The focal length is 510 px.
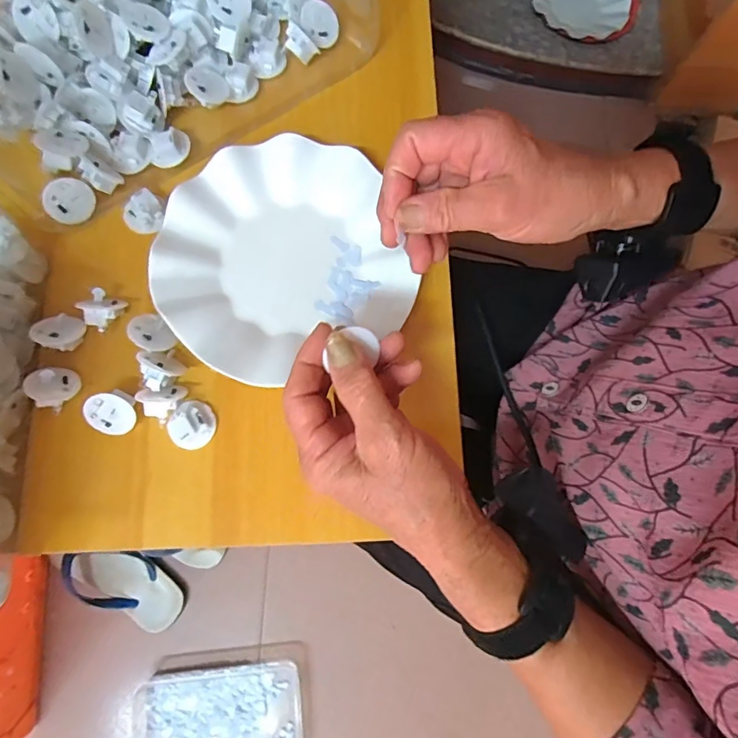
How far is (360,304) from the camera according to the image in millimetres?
366

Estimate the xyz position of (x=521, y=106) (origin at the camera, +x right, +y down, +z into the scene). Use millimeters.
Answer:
(319, -550, 1058)

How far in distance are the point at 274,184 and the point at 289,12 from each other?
14.9 centimetres

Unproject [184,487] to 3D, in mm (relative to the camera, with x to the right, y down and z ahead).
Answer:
(-125, 80, 342)

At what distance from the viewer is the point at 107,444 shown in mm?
346

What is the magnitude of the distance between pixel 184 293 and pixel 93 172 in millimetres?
106

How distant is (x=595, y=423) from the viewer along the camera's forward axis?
33.1 cm

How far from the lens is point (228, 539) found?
0.333 metres

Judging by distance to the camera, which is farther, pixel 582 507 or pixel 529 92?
pixel 529 92

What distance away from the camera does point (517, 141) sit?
26.2 cm

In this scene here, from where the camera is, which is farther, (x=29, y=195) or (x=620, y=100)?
(x=620, y=100)

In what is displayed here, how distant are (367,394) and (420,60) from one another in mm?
328

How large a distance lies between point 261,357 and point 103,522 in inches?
5.91

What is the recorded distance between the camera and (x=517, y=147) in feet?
0.862

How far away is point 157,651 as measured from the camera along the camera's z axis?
0.768m

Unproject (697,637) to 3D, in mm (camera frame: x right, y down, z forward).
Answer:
(148, 121, 227)

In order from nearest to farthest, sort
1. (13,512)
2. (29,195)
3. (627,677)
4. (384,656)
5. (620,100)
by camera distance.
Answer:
(627,677), (13,512), (29,195), (384,656), (620,100)

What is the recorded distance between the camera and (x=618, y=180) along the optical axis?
27.7 cm

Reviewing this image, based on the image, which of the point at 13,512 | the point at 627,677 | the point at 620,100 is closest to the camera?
the point at 627,677

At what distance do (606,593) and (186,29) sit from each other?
0.491 meters

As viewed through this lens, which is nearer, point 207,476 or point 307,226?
point 207,476

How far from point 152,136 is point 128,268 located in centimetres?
10.0

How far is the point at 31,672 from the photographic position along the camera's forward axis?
2.399 ft
